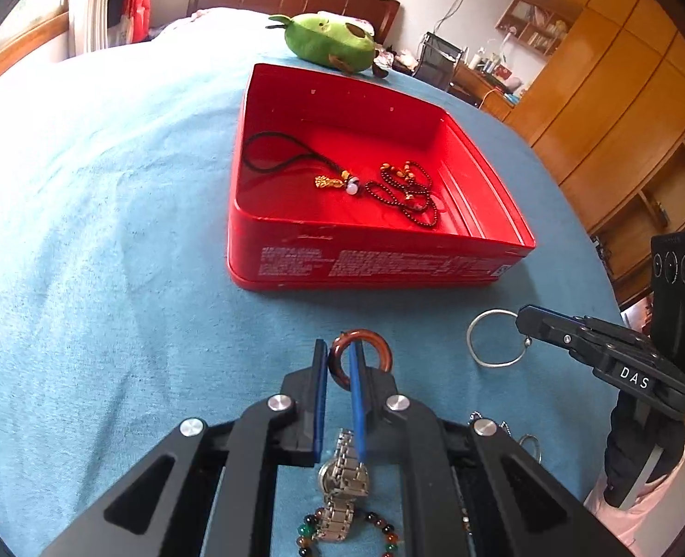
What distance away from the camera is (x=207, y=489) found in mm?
53

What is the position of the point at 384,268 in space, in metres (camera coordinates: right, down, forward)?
(0.027, -0.007, 0.183)

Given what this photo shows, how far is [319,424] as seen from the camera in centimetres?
7.5

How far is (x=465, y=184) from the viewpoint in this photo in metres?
0.297

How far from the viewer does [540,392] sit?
8.73 inches

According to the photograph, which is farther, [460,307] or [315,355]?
[460,307]

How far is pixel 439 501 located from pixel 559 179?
6.639ft

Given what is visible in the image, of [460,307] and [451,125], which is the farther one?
[451,125]

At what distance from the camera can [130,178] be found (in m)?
0.180

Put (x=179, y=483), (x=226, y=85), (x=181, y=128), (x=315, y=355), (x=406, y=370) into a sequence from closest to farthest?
(x=179, y=483)
(x=315, y=355)
(x=406, y=370)
(x=181, y=128)
(x=226, y=85)

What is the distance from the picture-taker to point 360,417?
0.075m

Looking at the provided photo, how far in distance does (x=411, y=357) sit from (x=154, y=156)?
278 mm

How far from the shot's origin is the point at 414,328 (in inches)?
8.11

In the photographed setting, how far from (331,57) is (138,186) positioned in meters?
0.414

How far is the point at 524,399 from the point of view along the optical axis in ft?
0.692

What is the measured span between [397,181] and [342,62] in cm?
31.9

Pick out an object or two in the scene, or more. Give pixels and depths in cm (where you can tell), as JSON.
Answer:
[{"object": "red tin", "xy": [382, 264], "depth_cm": 17.9}, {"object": "brown bangle", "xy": [384, 353]}, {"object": "silver bangle", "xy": [497, 338]}]

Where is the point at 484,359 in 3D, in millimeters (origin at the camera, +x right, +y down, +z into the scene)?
(123, 70, 215)
